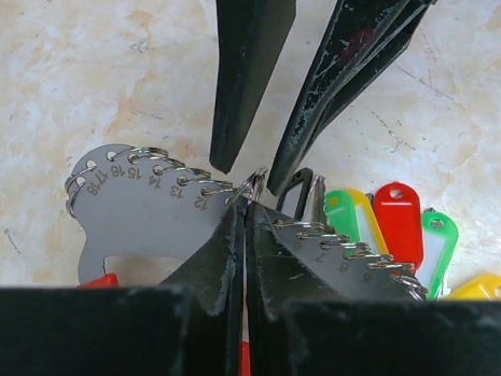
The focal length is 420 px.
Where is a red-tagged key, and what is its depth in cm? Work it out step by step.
Location: (395, 204)
Edges: (379, 226), (420, 224)
Apparent size = sqrt((420 - 379)^2 + (226 - 224)^2) = 41 px
Actual size ≈ 2.0 cm
Depth = focal length * actual size / apparent size = 420 * 2.0 / 41 = 20.5 cm
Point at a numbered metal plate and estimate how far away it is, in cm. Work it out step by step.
Location: (133, 210)
Edges: (76, 218), (219, 185)
Apparent size = sqrt((219 - 76)^2 + (218 - 185)^2) = 147 px
Actual size ≈ 5.9 cm
Depth = focal length * actual size / apparent size = 420 * 5.9 / 147 = 16.9 cm
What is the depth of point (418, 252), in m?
0.201
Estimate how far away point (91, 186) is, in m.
0.163
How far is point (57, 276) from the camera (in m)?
0.223
